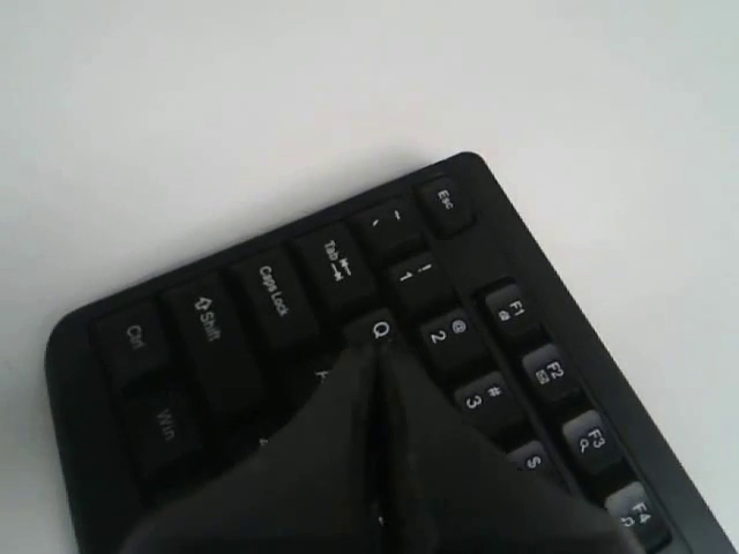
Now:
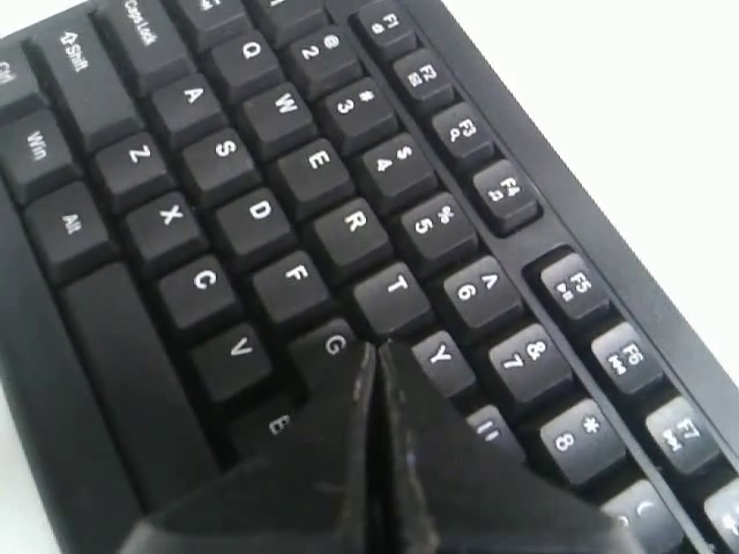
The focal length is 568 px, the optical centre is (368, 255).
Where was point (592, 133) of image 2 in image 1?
[699, 415]
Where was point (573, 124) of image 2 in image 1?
[680, 403]
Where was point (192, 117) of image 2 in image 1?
hidden
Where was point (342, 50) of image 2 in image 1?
[470, 338]
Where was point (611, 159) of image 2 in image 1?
[717, 447]
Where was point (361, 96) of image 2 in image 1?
[490, 393]
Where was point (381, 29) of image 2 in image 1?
[508, 318]
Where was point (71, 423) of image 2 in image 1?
out of view
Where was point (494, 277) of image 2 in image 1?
out of view
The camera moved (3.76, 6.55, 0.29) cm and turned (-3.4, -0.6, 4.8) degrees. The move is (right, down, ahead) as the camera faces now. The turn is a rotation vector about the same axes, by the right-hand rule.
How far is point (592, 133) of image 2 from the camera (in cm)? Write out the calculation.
Same point in image 1: (699, 415)
Lens distortion: small
Without the rotation = (699, 415) rotated by (3.4, 0.6, -4.8) degrees = (713, 352)
Disparity in y = 352 − 133 = 219 px
Pixels from centre = 352 − 255 = 97 px
Depth = (focal length × move down − pixels from centre × move ahead) ÷ disparity = (568 × 6.55 − 97 × 0.29) ÷ 219 = (3720.4 − 28.13) ÷ 219 = 3692.27 ÷ 219 = 16.9 cm
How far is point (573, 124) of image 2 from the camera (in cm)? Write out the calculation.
Same point in image 1: (680, 403)
Lens distortion: small
Without the rotation = (680, 403) rotated by (3.4, 0.6, -4.8) degrees = (694, 342)
Disparity in y = 342 − 124 = 218 px
Pixels from centre = 342 − 255 = 87 px
Depth = (focal length × move down − pixels from centre × move ahead) ÷ disparity = (568 × 6.55 − 87 × 0.29) ÷ 218 = (3720.4 − 25.23) ÷ 218 = 3695.17 ÷ 218 = 17.0 cm
